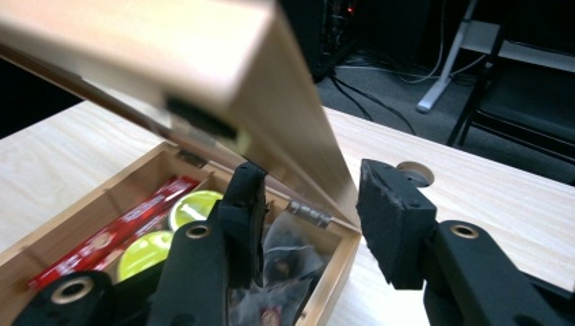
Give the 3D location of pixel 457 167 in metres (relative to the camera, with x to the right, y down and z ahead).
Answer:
(0.235, 0.007, 0.403)

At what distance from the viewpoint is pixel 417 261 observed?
0.240 ft

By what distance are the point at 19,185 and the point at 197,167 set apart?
0.868ft

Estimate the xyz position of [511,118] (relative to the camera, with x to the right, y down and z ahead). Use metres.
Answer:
(0.680, -0.132, 0.883)

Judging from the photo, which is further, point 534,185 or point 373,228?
point 534,185

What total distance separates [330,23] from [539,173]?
4.339ft

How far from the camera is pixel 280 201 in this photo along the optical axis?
0.260 m

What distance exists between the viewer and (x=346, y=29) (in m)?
1.998

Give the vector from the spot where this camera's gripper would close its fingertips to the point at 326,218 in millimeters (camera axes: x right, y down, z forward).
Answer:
(24, 40, 136)

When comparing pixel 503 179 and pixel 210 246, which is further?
pixel 503 179

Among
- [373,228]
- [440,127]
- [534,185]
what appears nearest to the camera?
[373,228]

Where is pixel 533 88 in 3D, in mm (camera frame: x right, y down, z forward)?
(822, -245, 974)

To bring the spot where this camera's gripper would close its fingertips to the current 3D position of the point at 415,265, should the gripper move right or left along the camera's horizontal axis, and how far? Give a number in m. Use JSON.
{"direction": "right", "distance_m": 0.023}

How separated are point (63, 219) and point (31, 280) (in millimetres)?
51

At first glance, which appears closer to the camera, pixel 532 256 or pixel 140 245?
pixel 140 245

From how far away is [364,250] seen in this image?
1.014 ft

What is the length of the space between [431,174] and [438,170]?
1.3cm

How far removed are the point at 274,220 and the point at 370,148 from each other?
0.788 ft

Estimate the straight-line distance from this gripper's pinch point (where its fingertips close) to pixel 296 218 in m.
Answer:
0.143

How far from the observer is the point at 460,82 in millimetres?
1889

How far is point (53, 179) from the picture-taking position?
38.2cm

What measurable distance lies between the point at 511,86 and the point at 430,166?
2.803 feet

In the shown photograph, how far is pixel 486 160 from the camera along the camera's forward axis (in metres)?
0.412

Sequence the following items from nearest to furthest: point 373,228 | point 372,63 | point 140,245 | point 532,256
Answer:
point 373,228 < point 140,245 < point 532,256 < point 372,63

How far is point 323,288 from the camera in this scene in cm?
20.4

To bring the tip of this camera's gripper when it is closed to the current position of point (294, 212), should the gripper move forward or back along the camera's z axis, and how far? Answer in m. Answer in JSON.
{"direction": "forward", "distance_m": 0.139}

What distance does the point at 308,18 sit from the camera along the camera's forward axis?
1611 mm
